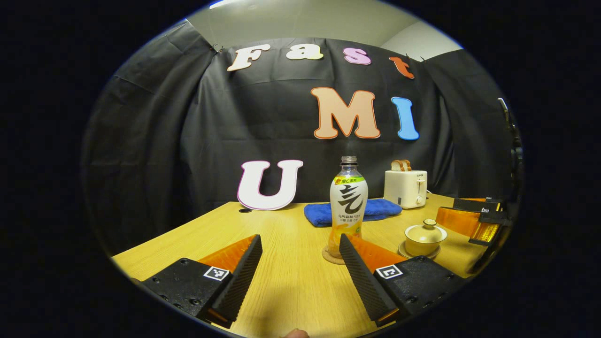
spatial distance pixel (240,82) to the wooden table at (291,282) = 37.4 in
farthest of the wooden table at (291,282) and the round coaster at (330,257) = the round coaster
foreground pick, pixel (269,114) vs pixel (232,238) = pixel (232,238)
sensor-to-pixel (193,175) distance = 24.6 in
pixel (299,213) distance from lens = 20.7 in
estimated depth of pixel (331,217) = 15.5 in
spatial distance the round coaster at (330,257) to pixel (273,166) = 22.2 in
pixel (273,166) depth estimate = 28.0 in
